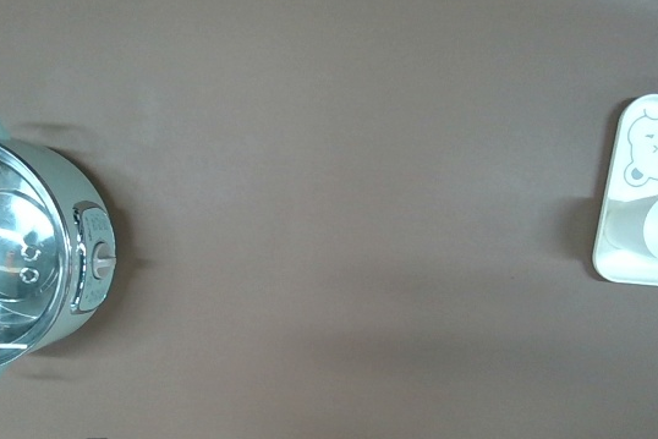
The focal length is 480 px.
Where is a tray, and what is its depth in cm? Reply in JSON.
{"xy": [632, 185], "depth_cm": 56.4}
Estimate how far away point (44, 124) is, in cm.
57.4
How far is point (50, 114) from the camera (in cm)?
57.2
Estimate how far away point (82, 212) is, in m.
0.49
